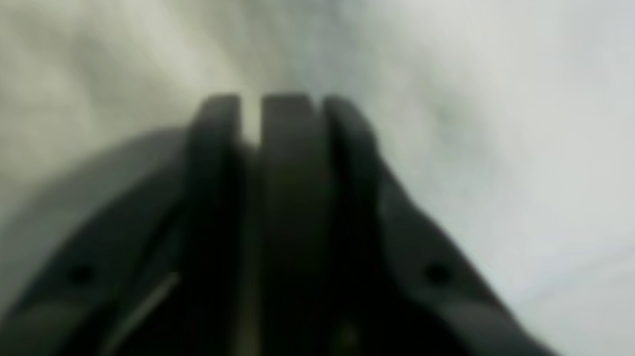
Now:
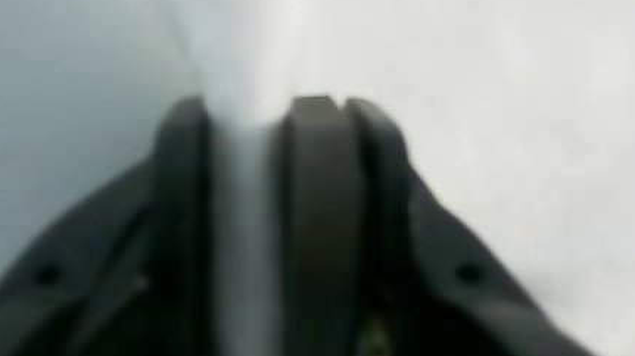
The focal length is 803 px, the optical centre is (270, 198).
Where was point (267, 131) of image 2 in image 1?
moved
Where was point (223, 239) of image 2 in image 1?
moved
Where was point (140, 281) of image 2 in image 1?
on the gripper
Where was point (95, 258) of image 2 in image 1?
on the gripper
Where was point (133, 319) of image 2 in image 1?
on the gripper
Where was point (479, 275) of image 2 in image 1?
on the gripper
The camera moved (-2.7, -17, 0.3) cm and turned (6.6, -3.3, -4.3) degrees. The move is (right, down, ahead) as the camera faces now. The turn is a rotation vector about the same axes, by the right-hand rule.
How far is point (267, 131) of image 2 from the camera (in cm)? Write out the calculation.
Same point in image 1: it moved, so can't triangulate
Depth by eye ≈ 10.5 cm
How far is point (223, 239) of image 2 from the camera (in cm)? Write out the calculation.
Same point in image 1: it moved, so can't triangulate
Depth by eye ≈ 10.0 cm
